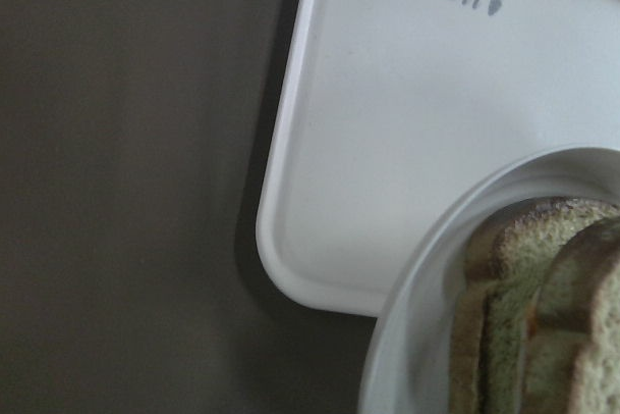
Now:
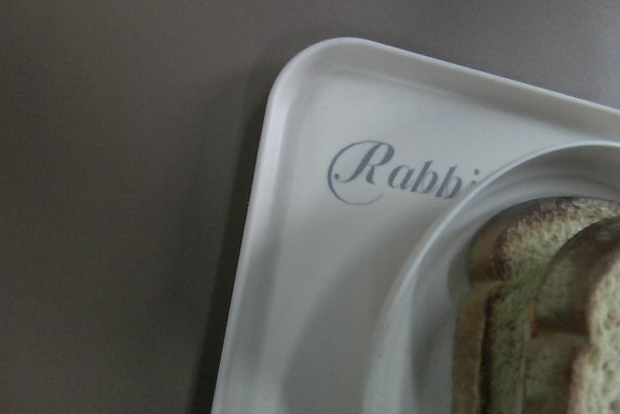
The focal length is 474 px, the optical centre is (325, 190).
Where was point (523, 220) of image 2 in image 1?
moved
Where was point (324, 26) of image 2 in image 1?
out of view
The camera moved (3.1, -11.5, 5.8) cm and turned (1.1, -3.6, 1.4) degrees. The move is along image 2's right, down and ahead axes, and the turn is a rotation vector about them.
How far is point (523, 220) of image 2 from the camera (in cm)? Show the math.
Match in image 1: it moved, so can't triangulate
Depth by eye ≈ 17.9 cm
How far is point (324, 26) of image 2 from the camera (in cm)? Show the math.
Match in image 1: out of view, so can't triangulate
Depth by eye ≈ 20.4 cm
